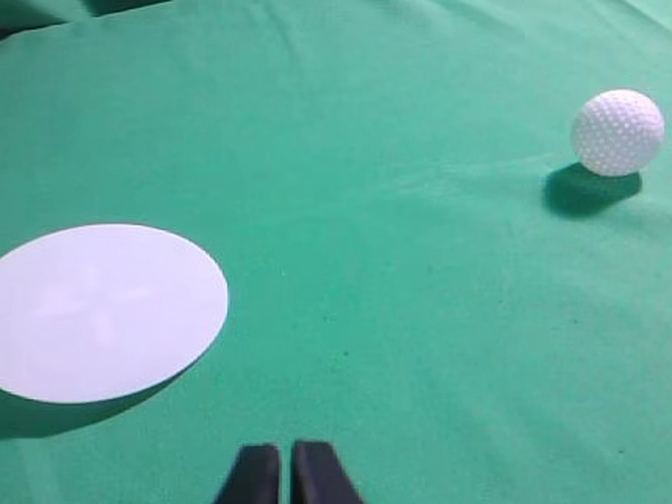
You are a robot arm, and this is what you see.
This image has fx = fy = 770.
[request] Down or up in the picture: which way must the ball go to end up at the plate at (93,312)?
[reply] down
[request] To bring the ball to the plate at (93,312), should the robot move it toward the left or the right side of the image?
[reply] left
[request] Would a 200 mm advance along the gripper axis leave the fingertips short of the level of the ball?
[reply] Yes.
